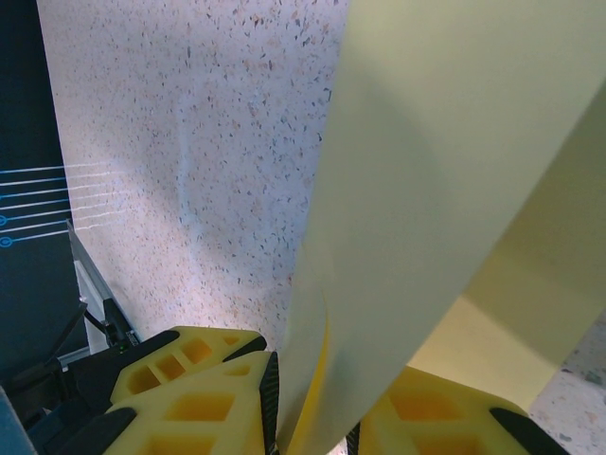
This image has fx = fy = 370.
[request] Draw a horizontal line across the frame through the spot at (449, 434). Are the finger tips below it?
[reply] No.
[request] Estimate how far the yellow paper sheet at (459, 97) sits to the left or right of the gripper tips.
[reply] 39 mm right.
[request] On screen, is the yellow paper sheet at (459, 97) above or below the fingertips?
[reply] Above.
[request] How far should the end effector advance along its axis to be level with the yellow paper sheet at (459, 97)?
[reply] 33 mm.
